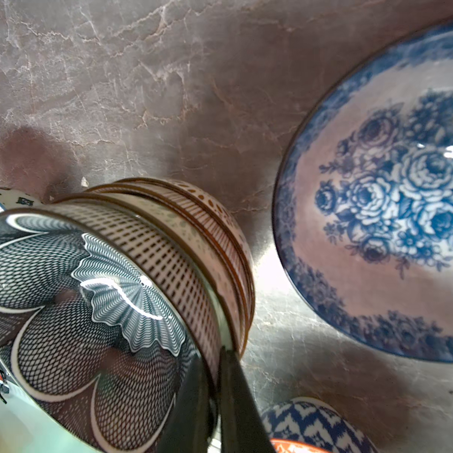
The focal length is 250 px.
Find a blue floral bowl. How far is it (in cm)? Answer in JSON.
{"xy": [426, 205], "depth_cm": 13.1}
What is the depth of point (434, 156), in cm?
12.3
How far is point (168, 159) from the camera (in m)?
0.184
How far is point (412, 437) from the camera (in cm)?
18.8
